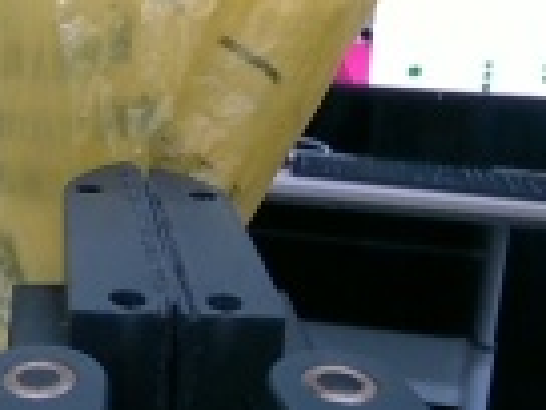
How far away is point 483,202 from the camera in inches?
60.20

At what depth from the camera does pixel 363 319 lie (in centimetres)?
205.4

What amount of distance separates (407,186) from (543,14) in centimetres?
44.0

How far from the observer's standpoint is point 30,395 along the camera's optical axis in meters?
0.065

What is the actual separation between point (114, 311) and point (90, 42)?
66mm

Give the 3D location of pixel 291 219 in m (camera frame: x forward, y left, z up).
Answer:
(2.033, -0.030, -0.031)

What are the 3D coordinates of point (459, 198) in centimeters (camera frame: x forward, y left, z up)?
(152.7, -28.9, 1.1)

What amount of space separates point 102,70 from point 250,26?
0.023m

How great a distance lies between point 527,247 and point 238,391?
6.675 ft

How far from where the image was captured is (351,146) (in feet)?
6.775

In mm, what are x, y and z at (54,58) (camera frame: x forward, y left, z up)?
(133, 34, 23)

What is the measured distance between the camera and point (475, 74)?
1775 millimetres

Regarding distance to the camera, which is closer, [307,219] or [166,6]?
[166,6]

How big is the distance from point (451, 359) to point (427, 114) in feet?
1.725

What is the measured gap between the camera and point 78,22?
13.2 centimetres

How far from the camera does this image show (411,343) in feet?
6.484

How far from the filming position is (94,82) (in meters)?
0.131

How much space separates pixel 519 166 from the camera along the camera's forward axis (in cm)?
203.8

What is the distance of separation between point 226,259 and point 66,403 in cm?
2.9
